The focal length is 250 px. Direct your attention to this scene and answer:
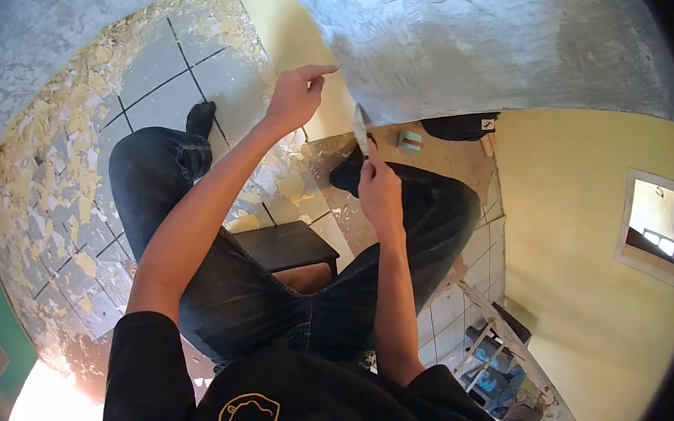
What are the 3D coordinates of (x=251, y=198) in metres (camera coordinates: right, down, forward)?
(-0.290, -0.042, 0.818)

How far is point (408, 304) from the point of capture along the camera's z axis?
0.369 m

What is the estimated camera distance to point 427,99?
29.7 cm

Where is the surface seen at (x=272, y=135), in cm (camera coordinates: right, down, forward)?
(-8.0, -9.5, 29.9)

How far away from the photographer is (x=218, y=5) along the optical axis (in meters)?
0.604

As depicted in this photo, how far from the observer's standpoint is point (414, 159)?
1031 millimetres

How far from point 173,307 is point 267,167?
2.104ft

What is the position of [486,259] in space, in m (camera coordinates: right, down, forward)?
(0.968, 0.315, 1.390)

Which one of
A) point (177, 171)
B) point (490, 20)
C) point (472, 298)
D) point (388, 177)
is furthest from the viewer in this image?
point (472, 298)

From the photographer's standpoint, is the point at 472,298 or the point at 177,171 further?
the point at 472,298

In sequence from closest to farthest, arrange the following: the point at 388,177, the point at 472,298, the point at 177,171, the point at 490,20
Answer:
1. the point at 490,20
2. the point at 177,171
3. the point at 388,177
4. the point at 472,298

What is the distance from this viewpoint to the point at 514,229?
129.2 cm

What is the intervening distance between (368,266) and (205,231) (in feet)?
1.072

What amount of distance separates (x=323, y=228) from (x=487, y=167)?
1.000 metres

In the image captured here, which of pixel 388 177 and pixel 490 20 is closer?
pixel 490 20

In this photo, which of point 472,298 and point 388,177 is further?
point 472,298

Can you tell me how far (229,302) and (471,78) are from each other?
1.475 ft

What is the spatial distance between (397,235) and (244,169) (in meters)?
0.228

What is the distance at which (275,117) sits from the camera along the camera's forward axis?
299 mm

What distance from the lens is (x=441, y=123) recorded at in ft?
3.171

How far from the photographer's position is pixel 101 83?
1.615 ft

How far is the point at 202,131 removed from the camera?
2.254ft

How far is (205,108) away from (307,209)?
1.653ft
